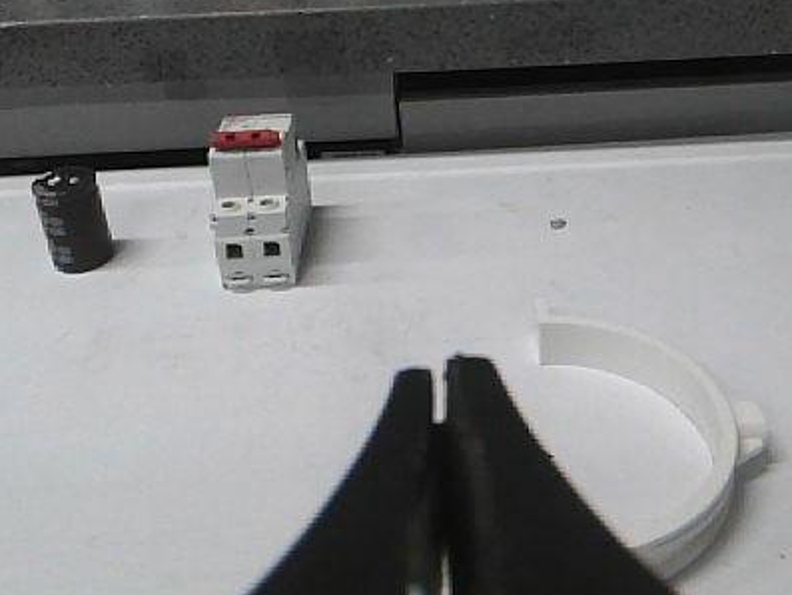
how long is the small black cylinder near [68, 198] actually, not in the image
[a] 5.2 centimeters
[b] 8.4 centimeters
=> [a] 5.2 centimeters
